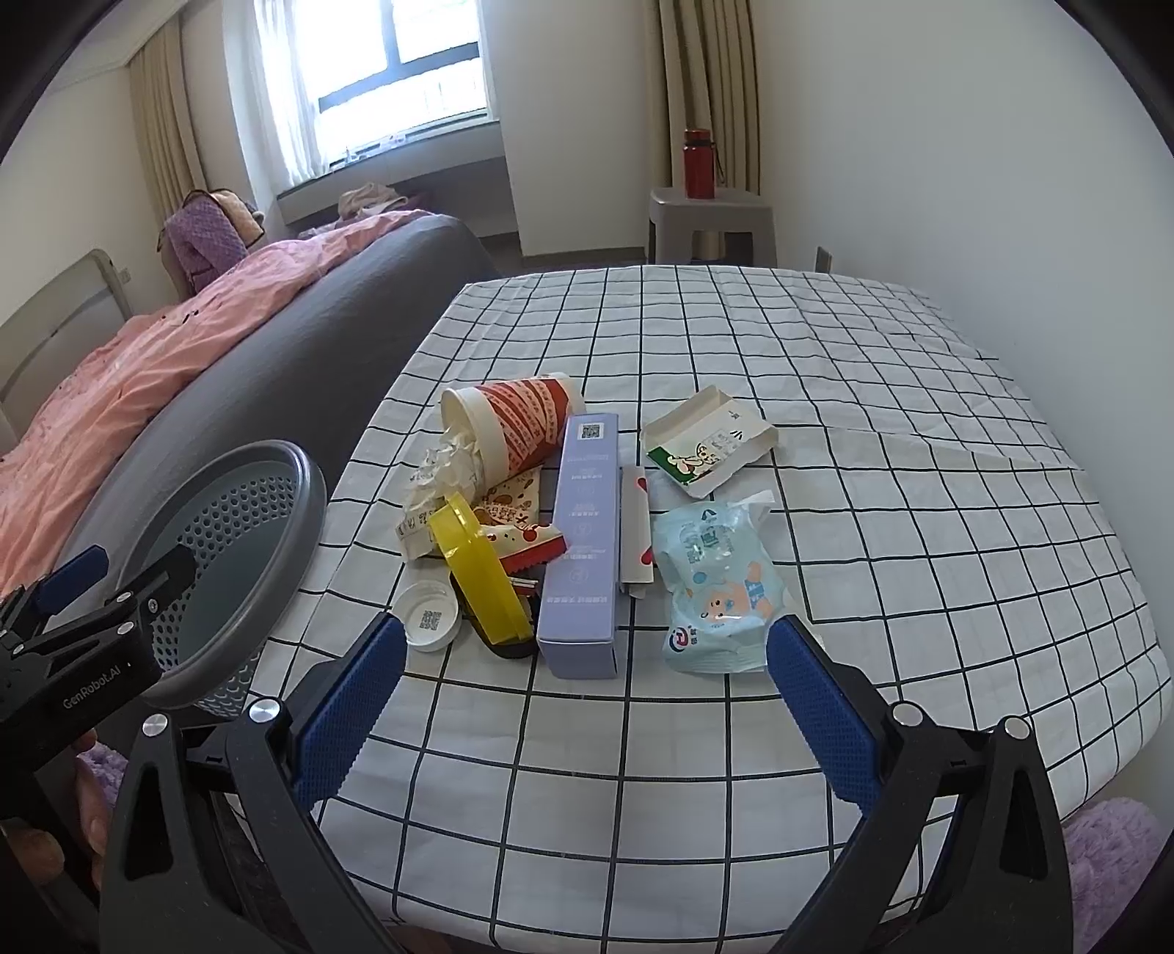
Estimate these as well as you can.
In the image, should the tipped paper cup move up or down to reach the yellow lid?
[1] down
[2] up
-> 1
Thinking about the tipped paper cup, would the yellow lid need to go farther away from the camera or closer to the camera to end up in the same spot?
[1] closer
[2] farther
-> 2
